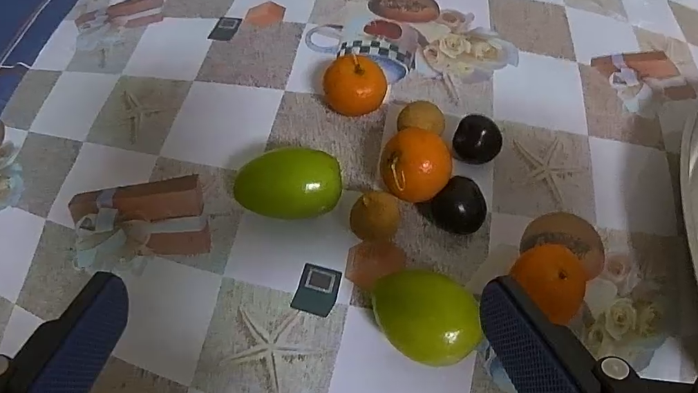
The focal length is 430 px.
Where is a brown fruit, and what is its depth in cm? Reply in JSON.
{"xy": [375, 214], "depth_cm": 19.9}
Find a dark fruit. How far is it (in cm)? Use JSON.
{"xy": [479, 140], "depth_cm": 21.2}
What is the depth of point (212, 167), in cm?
24.8
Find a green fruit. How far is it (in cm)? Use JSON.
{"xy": [287, 183], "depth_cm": 20.3}
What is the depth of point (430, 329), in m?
0.156
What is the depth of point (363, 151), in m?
0.241
